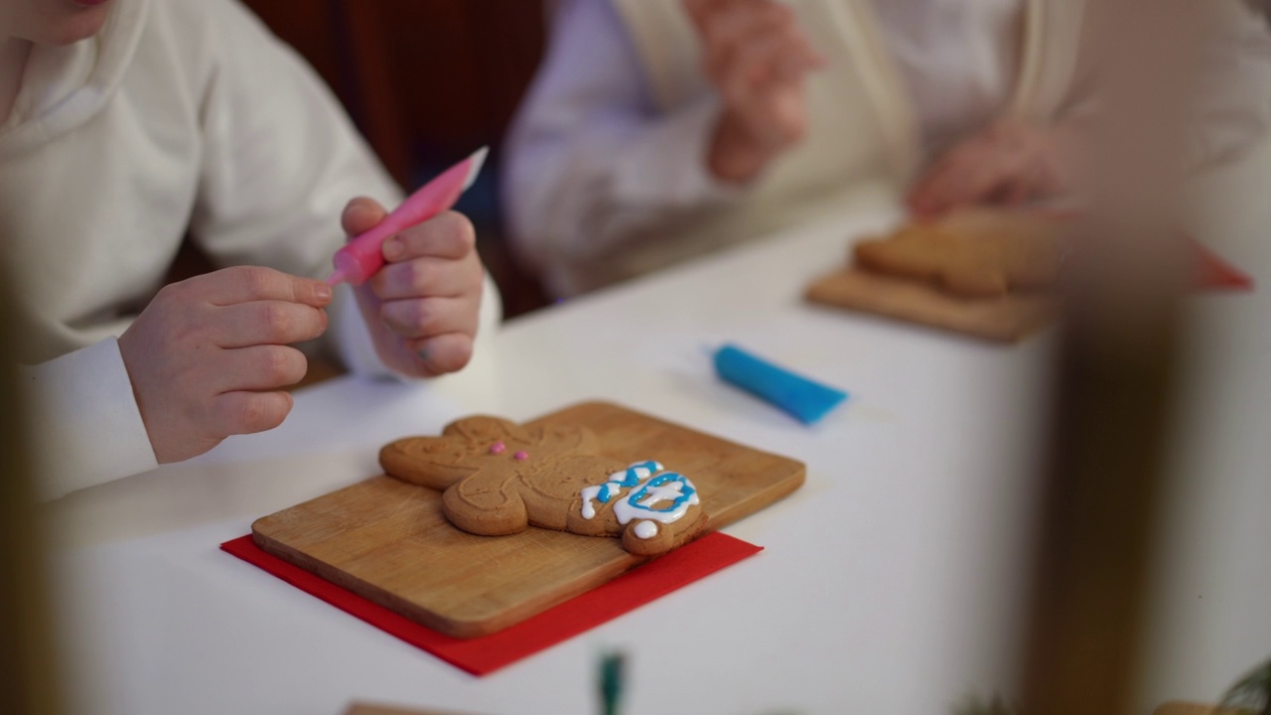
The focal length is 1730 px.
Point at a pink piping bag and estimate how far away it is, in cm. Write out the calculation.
Location: (403, 218)
Edge pixels: (328, 284), (489, 152)
Apparent span = √((489 − 328)² + (284 − 152)²) = 208 px
Real span ≈ 8.6 cm
Distance = focal length × real span ÷ apparent span = 1730 × 8.6 ÷ 208 = 71.5 cm
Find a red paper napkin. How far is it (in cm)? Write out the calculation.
Location: (530, 628)
Edge pixels: (221, 547), (759, 551)
Apparent span = √((759 − 221)² + (551 − 547)²) = 538 px
Real span ≈ 18.6 cm
Distance = focal length × real span ÷ apparent span = 1730 × 18.6 ÷ 538 = 59.8 cm
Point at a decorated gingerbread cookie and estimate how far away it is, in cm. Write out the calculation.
Location: (548, 485)
Edge pixels: (380, 452), (703, 515)
Apparent span = √((703 − 380)² + (515 − 452)²) = 329 px
Real span ≈ 12.3 cm
Distance = focal length × real span ÷ apparent span = 1730 × 12.3 ÷ 329 = 64.7 cm
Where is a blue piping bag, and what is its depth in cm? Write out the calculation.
Location: (776, 384)
Edge pixels: (715, 357), (833, 408)
Apparent span = √((833 − 715)² + (408 − 357)²) = 129 px
Real span ≈ 5.8 cm
Distance = focal length × real span ÷ apparent span = 1730 × 5.8 ÷ 129 = 77.8 cm
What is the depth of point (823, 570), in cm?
63.1
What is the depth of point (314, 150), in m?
0.940
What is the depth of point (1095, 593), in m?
0.405
